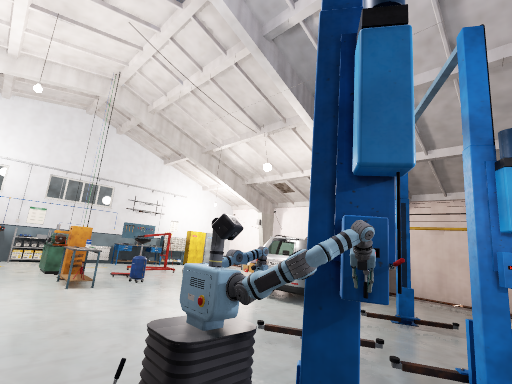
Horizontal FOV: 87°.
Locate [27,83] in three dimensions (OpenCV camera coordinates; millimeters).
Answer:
(-7528, -3575, 8879)

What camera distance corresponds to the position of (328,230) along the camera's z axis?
1291 mm

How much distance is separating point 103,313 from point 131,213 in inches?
345.17

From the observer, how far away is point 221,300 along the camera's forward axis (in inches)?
42.48

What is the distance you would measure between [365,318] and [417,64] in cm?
547.7

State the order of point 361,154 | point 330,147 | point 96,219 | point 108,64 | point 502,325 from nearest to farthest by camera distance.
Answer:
point 361,154, point 330,147, point 502,325, point 108,64, point 96,219

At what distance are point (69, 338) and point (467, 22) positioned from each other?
25.341 feet

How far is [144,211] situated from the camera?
41.780ft

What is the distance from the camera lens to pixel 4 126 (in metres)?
9.689

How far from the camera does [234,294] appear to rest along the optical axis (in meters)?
1.080

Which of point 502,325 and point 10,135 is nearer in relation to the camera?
point 502,325

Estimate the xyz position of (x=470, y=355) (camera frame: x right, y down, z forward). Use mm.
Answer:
(2302, 1755, 2892)

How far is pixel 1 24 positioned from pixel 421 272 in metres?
13.564

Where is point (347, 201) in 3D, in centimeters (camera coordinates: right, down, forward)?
(43.2, 4.5, 127.1)

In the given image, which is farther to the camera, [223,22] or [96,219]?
[96,219]

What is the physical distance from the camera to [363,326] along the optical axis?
5.211m

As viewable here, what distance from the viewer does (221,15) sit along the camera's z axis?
17.608ft

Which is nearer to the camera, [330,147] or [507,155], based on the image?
[330,147]

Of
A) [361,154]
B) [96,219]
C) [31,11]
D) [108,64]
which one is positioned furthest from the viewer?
[96,219]

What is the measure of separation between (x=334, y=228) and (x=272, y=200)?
1258.2 centimetres

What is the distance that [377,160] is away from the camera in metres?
1.116

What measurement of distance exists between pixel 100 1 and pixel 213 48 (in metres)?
2.502

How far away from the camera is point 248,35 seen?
5.545 metres
